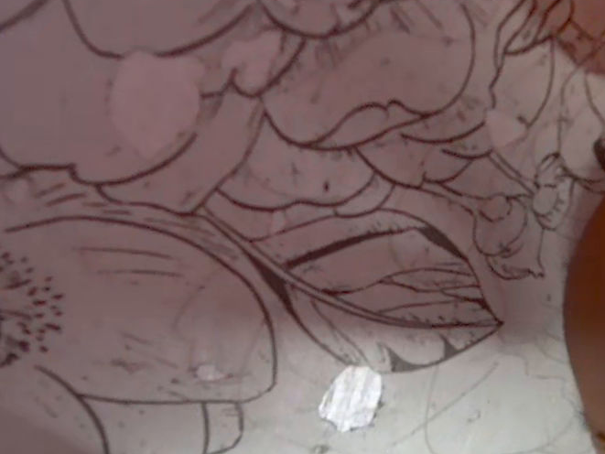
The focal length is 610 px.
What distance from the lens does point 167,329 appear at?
0.332 ft

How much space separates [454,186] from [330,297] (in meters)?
0.028

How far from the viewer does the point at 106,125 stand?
0.091m

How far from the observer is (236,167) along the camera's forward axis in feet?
0.315

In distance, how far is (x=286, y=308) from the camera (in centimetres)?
10.4

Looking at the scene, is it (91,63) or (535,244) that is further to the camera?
(535,244)

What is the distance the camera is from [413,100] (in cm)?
9.8

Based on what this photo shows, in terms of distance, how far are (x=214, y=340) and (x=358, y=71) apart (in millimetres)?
46

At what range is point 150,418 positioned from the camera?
105 millimetres

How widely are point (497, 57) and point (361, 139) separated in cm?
2.7

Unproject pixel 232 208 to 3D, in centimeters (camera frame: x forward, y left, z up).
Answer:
(9.8, 1.0, 0.3)

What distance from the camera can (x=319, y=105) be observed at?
3.77 inches

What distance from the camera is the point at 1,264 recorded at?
0.093 m

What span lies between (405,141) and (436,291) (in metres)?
0.027

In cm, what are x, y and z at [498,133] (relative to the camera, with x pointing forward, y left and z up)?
(10.3, -3.4, 1.5)

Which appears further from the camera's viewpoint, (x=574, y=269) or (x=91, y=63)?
(x=574, y=269)

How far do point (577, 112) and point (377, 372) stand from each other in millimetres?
57

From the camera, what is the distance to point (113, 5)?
8.7cm

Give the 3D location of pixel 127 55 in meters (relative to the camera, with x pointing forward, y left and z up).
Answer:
(0.089, 0.022, 0.021)

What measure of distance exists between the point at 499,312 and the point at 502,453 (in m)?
0.032
